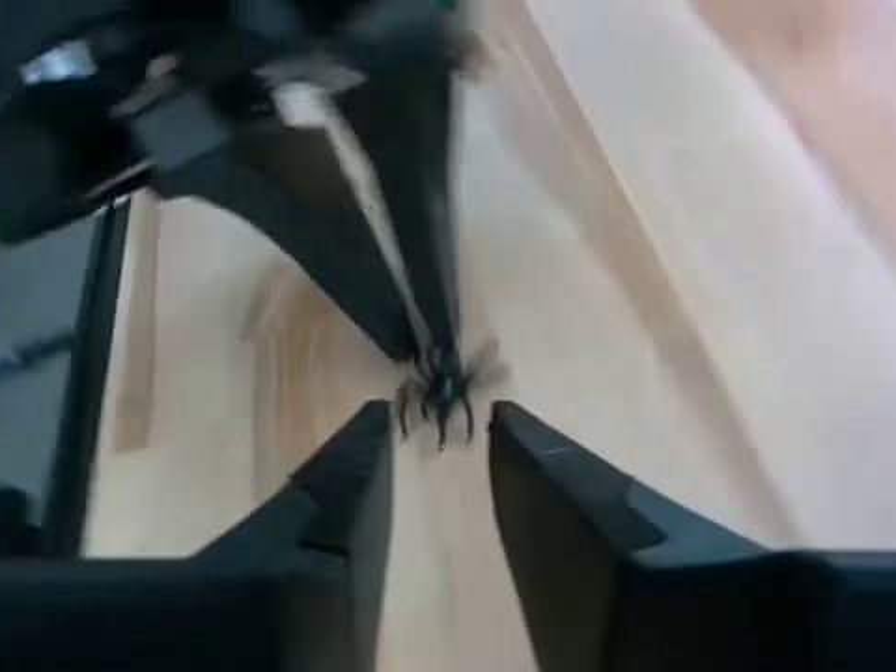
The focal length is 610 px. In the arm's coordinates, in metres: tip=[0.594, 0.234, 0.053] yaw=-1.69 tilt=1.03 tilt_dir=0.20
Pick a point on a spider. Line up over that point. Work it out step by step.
Spider: pixel (443, 381)
Spot straight below the gripper: (526, 506)
Gap right in the picture ≈ -0.017 m
Gap up in the picture ≈ 0.035 m
Picture right, in the arm's axes = (cos(yaw), sin(yaw)) = (cos(-1.69), sin(-1.69)) = (-0.119, -0.993)
Picture up, in the arm's axes = (-sin(yaw), cos(yaw)) = (0.993, -0.119)
Move = gap right * picture right + gap up * picture up = -0.017 * (-0.119, -0.993) + 0.035 * (0.993, -0.119) = (0.037, 0.013) m
New position = tip + move = (0.594, 0.234) + (0.037, 0.013) = (0.631, 0.247) m
Distance to move = sqrt(0.037^2 + 0.013^2) = 0.039 m
Lined up already (within 0.02 m)? 0.039 >= 0.02, so no
